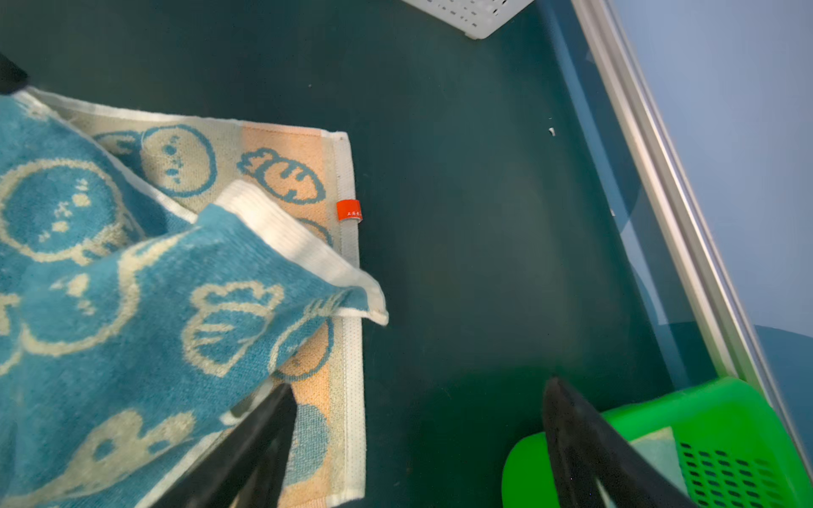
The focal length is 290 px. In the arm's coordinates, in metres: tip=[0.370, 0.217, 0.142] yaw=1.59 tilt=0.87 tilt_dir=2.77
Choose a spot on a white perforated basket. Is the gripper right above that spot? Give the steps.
White perforated basket: pixel (478, 16)
Spot straight below the gripper: (331, 364)
Gap right in the image ≈ 0.131 m
Gap up in the image ≈ 0.343 m
Image right, in the arm's axes = (cos(yaw), sin(yaw)) = (cos(1.59), sin(1.59)) = (-0.019, 1.000)
Image up, in the arm's axes = (-sin(yaw), cos(yaw)) = (-1.000, -0.019)
Move = gap right × image right + gap up × image up = 0.131 × (-0.019, 1.000) + 0.343 × (-1.000, -0.019) = (-0.345, 0.124) m
New position = tip + move = (0.370, 0.217) + (-0.345, 0.124) = (0.025, 0.341) m
Distance to move = √((-0.345)² + 0.124²) = 0.367 m
Lined up (within 0.02 m)? 0.367 ≥ 0.02, so no
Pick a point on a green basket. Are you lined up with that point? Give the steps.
Green basket: pixel (741, 462)
Spot straight below the gripper: (331, 364)
Gap right in the image ≈ 0.349 m
Gap up in the image ≈ -0.084 m
Image right, in the arm's axes = (cos(yaw), sin(yaw)) = (cos(1.59), sin(1.59)) = (-0.019, 1.000)
Image up, in the arm's axes = (-sin(yaw), cos(yaw)) = (-1.000, -0.019)
Move = gap right × image right + gap up × image up = 0.349 × (-0.019, 1.000) + (-0.084) × (-1.000, -0.019) = (0.077, 0.351) m
New position = tip + move = (0.370, 0.217) + (0.077, 0.351) = (0.447, 0.568) m
Distance to move = √(0.077² + 0.351²) = 0.359 m
Lined up (within 0.02 m)? 0.359 ≥ 0.02, so no
